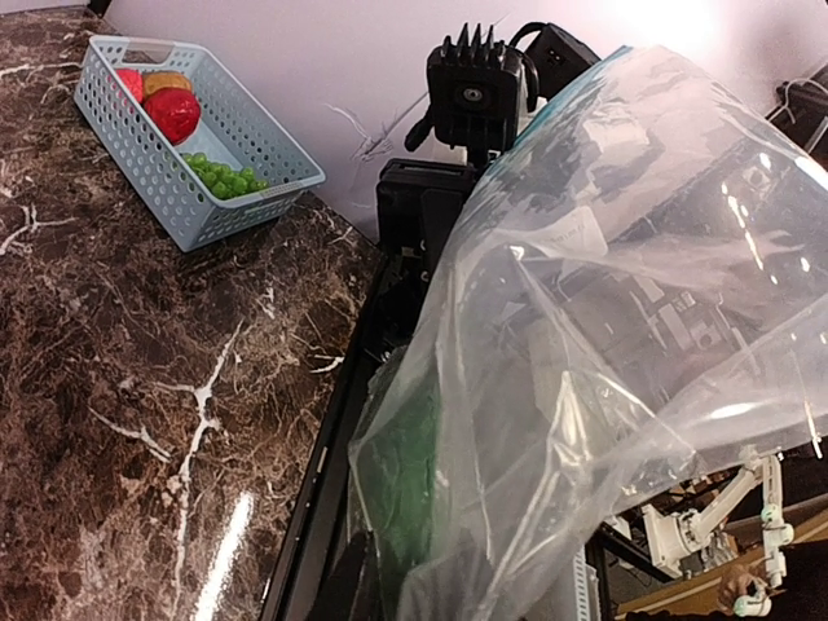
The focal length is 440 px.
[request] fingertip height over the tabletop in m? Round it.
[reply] 0.24 metres
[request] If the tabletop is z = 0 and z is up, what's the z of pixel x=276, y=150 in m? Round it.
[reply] 0.06 metres
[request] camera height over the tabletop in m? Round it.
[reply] 0.32 metres
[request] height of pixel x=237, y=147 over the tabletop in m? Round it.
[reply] 0.02 metres
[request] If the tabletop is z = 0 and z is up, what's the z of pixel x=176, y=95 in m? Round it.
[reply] 0.07 metres
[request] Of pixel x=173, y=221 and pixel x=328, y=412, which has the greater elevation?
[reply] Pixel x=173, y=221
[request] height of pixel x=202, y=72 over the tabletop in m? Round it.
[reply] 0.06 metres
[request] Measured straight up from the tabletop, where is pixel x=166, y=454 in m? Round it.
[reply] 0.00 metres
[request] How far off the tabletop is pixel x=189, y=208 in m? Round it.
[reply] 0.05 metres
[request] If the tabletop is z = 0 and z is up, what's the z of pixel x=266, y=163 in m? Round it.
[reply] 0.04 metres
